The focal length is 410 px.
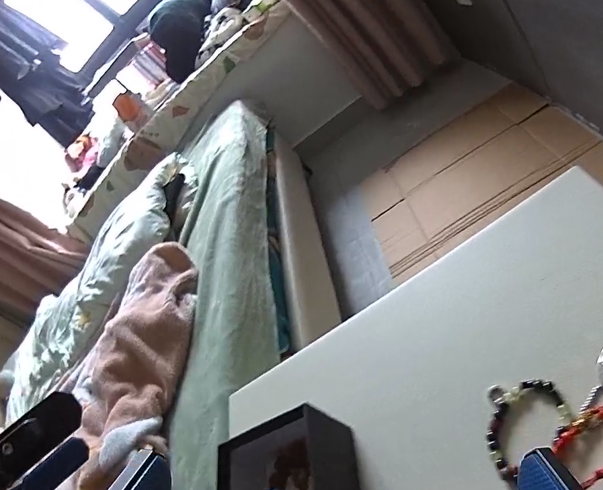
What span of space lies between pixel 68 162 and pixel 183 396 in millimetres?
2466

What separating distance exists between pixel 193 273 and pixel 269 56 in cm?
119.7

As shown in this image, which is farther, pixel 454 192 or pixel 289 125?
pixel 289 125

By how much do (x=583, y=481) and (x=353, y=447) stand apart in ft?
0.596

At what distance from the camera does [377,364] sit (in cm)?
33.9

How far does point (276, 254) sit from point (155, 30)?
1.519 m

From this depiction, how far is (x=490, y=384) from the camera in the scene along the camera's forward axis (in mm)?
255

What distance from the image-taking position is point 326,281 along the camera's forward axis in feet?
3.272

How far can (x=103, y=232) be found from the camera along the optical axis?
3.715ft

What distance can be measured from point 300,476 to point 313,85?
1649mm

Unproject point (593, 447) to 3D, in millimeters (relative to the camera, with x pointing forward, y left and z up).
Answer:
(178, -173, -111)

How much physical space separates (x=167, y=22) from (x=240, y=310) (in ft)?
5.721

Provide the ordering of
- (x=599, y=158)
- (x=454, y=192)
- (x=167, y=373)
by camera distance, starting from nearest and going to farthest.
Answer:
(x=167, y=373), (x=599, y=158), (x=454, y=192)

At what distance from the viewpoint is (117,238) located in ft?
3.217

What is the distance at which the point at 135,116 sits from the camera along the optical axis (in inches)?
70.03

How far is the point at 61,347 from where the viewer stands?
1082 millimetres

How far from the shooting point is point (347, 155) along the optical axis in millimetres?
1670

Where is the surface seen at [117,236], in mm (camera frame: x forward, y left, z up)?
(994, 471, 39)

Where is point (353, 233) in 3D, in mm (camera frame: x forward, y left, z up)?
(1303, -164, 37)

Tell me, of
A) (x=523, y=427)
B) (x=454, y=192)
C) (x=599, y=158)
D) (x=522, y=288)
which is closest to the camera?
(x=523, y=427)

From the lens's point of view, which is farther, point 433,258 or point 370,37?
point 370,37

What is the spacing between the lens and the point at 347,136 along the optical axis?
1.788 meters
